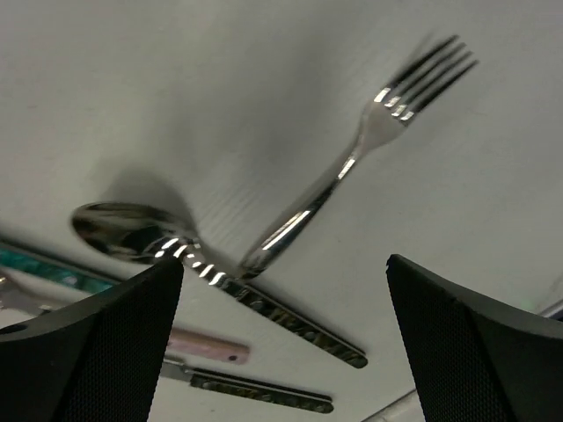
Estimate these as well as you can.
- How far to the left or right of where the gripper is pointing is the silver fork (centimetres)? Reply in plain English.
- 6.2 centimetres right to line up with the silver fork.
- How far forward until the jaws are level with the silver fork (centimetres)? Reply in plain English.
- Approx. 7.2 centimetres.
